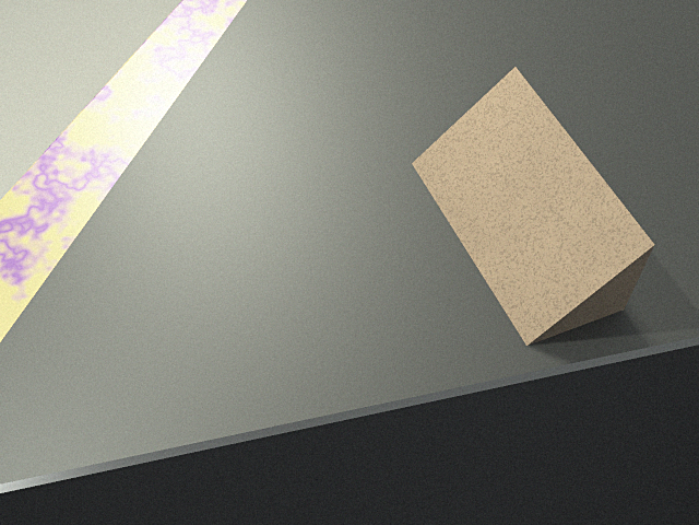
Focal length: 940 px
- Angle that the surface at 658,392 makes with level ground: 90°
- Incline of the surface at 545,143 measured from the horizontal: 43°
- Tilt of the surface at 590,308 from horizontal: 90°
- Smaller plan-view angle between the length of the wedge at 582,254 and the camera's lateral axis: 67°
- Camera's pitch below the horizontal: 53°
